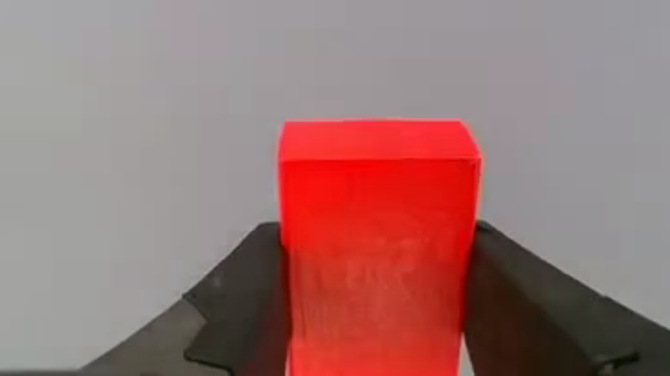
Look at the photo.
the point at (124, 162) depth:
16.8 cm
the red block located at (378, 260) depth:
9.4 cm
the point at (340, 306) distance from lens:
9.7 cm
viewer distance to the point at (77, 327):
16.8 cm
